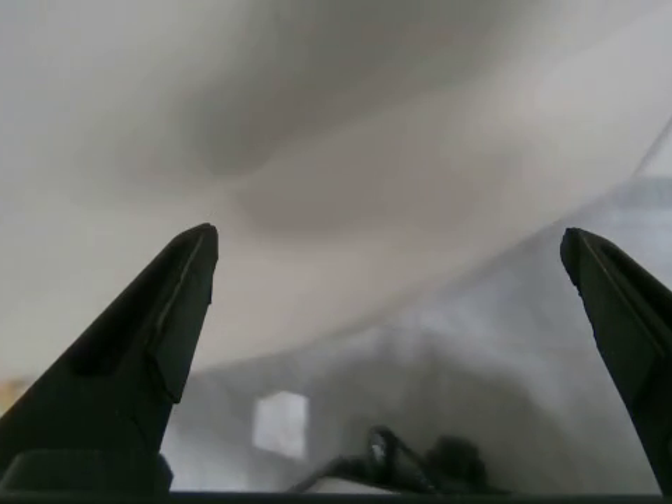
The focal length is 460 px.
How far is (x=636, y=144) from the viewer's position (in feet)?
1.194

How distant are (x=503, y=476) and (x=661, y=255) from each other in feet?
1.204

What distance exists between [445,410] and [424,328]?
0.410ft

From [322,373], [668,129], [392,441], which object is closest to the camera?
[668,129]

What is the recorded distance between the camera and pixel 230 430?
2.783ft

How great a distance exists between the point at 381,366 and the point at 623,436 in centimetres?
34.2

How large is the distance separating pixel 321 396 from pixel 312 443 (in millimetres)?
78

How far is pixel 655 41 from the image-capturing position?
231 millimetres

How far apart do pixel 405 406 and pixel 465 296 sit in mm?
195

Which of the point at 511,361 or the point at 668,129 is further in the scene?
the point at 511,361

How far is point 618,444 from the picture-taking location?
0.567 meters

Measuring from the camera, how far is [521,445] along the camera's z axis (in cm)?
62.0

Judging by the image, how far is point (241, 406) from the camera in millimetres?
843

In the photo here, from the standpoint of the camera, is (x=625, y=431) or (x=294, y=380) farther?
(x=294, y=380)

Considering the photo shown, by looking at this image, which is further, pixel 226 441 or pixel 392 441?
pixel 226 441

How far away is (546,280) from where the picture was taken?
62.9 centimetres

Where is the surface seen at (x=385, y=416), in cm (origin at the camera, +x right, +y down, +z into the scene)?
(7.9, 25.8, 71.6)

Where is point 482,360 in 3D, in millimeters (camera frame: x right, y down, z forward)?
(214, 158, 658)

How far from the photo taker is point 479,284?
2.204 feet

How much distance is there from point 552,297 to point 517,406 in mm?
161

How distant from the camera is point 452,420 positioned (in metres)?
0.667

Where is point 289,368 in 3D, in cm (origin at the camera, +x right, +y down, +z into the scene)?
(-8.1, 20.4, 80.6)

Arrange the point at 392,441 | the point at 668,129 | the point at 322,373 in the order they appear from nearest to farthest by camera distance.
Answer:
the point at 668,129 < the point at 392,441 < the point at 322,373
